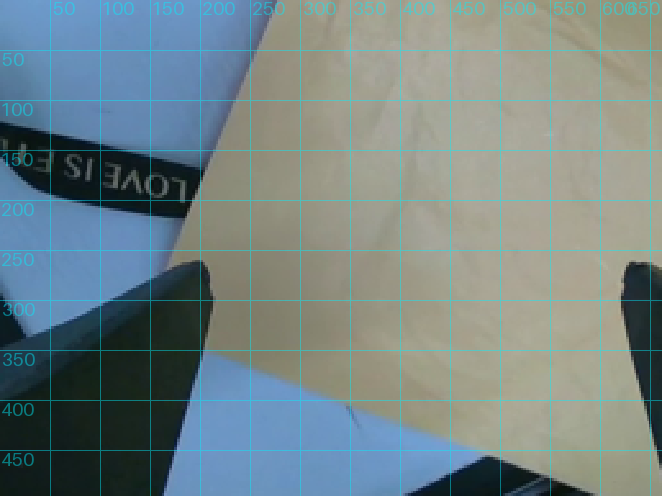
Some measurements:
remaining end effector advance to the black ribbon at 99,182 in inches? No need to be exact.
4 inches forward.
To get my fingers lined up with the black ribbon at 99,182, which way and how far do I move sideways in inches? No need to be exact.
Probably 5 inches left.
